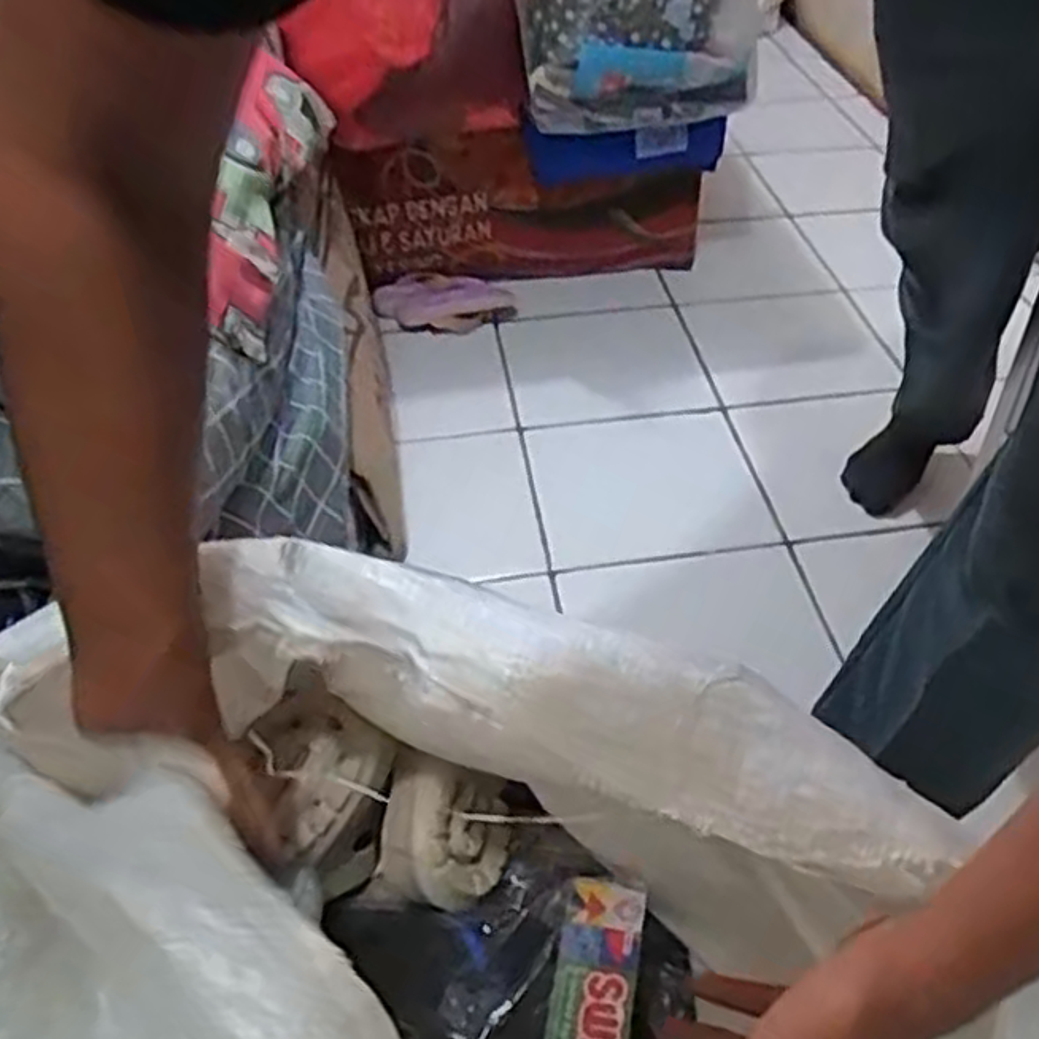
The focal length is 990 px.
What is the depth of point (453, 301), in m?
1.618
